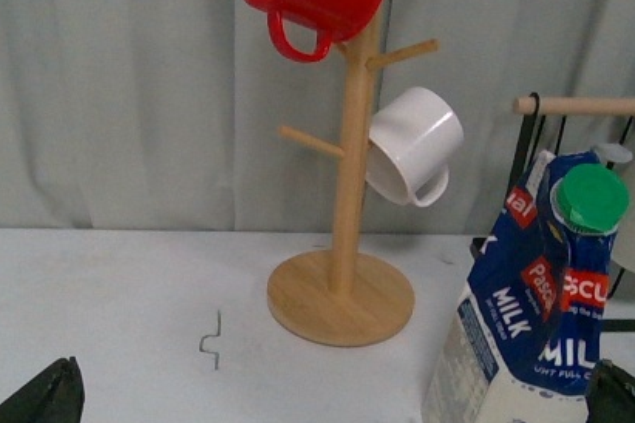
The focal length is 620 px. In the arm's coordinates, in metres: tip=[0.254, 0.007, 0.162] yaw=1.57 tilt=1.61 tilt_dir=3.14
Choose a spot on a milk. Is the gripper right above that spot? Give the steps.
Milk: pixel (530, 366)
Where the gripper would land: below the picture
Error right in the picture ≈ 0.121 m
Error up in the picture ≈ 0.148 m
Picture right, in the arm's axes = (cos(yaw), sin(yaw)) = (cos(1.57), sin(1.57)) = (0.001, 1.000)
Picture up, in the arm's axes = (-sin(yaw), cos(yaw)) = (-1.000, 0.001)
Move = error right × picture right + error up × picture up = 0.121 × (0.001, 1.000) + 0.148 × (-1.000, 0.001) = (-0.148, 0.121) m
Goal = tip + move = (0.254, 0.007) + (-0.148, 0.121) = (0.106, 0.128) m
Length of the move = √((-0.148)² + 0.121²) = 0.191 m
Lined up (within 0.02 m)? 0.191 ≥ 0.02, so no
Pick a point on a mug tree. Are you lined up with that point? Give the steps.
Mug tree: pixel (343, 295)
Where the gripper would land: below the picture
Error right in the picture ≈ 0.065 m
Error up in the picture ≈ 0.352 m
Picture right, in the arm's axes = (cos(yaw), sin(yaw)) = (cos(1.57), sin(1.57)) = (0.001, 1.000)
Picture up, in the arm's axes = (-sin(yaw), cos(yaw)) = (-1.000, 0.001)
Move = error right × picture right + error up × picture up = 0.065 × (0.001, 1.000) + 0.352 × (-1.000, 0.001) = (-0.352, 0.065) m
Goal = tip + move = (0.254, 0.007) + (-0.352, 0.065) = (-0.098, 0.072) m
Length of the move = √((-0.352)² + 0.065²) = 0.358 m
Lined up (within 0.02 m)? 0.358 ≥ 0.02, so no
